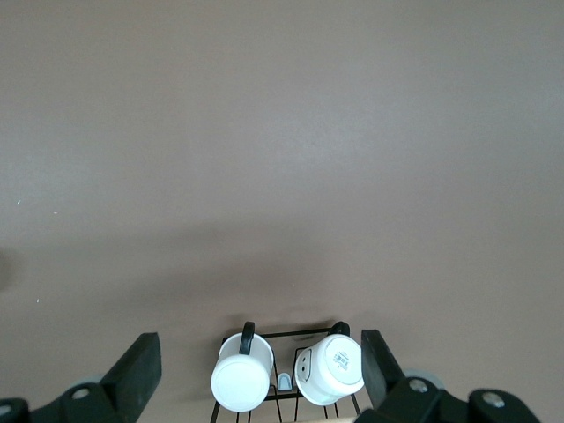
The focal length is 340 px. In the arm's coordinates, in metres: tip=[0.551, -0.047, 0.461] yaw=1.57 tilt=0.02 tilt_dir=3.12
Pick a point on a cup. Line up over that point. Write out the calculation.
Cup: pixel (243, 367)
Going straight down, the gripper lands at: (275, 221)
Offset right in the image ≈ -0.050 m
Offset up in the image ≈ -0.202 m
Image right, in the arm's axes = (cos(yaw), sin(yaw)) = (cos(1.57), sin(1.57)) = (0.001, 1.000)
Image up, in the arm's axes = (-sin(yaw), cos(yaw)) = (-1.000, 0.001)
Move = offset right × image right + offset up × image up = -0.050 × (0.001, 1.000) + (-0.202) × (-1.000, 0.001) = (0.202, -0.050) m
Target = tip + move = (0.551, -0.047) + (0.202, -0.050) = (0.753, -0.097) m
Length of the move = √(0.202² + (-0.050)²) = 0.208 m
Lined up to begin with (within 0.02 m)? 0.208 ≥ 0.02, so no
